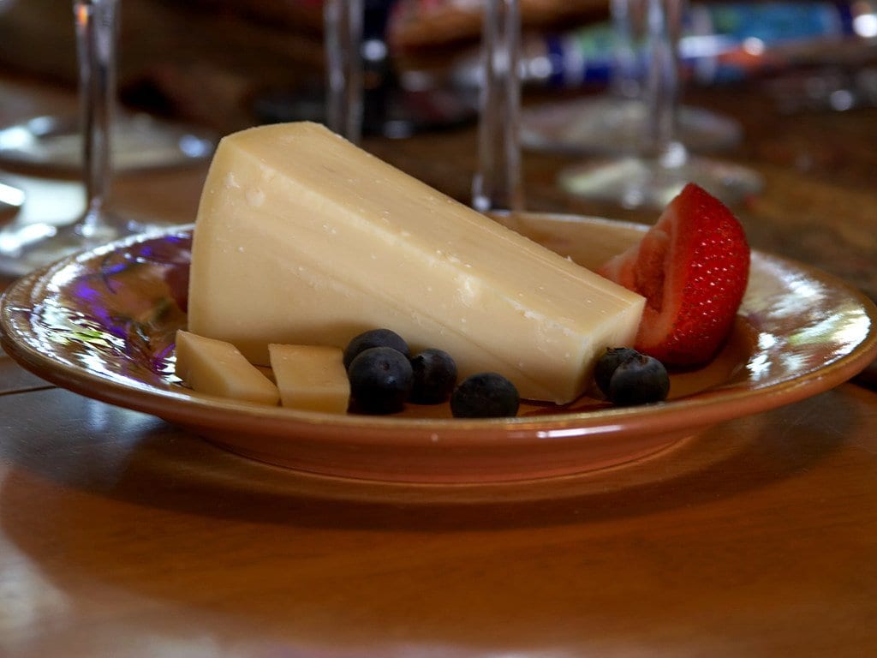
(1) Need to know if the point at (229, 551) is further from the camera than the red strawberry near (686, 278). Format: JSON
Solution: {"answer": false}
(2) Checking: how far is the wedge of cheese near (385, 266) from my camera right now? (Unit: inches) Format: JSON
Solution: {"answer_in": 15.9}
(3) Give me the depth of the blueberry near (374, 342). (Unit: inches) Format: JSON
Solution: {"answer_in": 15.3}
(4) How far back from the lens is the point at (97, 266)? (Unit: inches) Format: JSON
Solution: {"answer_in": 17.0}
